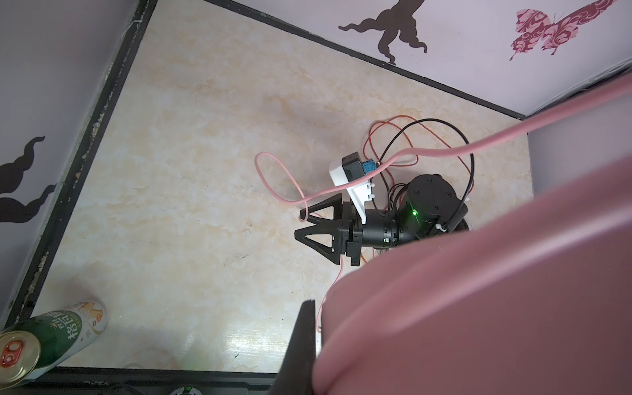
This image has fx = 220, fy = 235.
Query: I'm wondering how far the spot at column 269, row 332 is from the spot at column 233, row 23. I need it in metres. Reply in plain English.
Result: The distance of the spot at column 233, row 23 from the spot at column 269, row 332 is about 0.641 meters.
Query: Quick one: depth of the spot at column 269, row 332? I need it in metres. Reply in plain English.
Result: From where the picture was taken, the spot at column 269, row 332 is about 0.419 meters away.
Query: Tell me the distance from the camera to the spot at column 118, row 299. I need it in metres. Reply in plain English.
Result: Along the camera's viewing axis, the spot at column 118, row 299 is 0.369 meters out.
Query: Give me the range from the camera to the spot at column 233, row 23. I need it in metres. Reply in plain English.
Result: From the lens, the spot at column 233, row 23 is about 0.525 meters away.
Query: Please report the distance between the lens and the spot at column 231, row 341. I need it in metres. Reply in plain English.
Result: The spot at column 231, row 341 has a depth from the camera of 0.401 meters.
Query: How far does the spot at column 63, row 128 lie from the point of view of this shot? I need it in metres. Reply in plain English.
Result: The distance from the camera to the spot at column 63, row 128 is 0.404 meters.
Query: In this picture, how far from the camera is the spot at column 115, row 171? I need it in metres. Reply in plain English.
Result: The distance from the camera to the spot at column 115, row 171 is 0.403 meters.
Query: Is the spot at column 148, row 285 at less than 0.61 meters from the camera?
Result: yes
